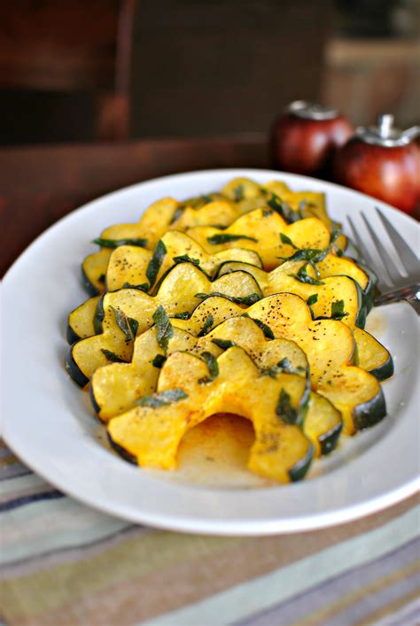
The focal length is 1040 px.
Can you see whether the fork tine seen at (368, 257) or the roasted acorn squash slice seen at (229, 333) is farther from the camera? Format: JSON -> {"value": "fork tine"}
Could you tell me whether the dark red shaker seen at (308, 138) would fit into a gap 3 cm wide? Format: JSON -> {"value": false}
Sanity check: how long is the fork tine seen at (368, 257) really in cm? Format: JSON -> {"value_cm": 5.2}
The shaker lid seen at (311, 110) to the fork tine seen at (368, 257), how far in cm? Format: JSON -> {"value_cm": 15.3}
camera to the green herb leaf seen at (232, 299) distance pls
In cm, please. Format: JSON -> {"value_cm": 55.8}
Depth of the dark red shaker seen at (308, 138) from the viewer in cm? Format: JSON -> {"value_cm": 74.9}
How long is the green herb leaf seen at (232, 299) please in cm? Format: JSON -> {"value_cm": 3.5}
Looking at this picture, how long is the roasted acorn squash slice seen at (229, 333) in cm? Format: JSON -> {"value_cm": 12.1}
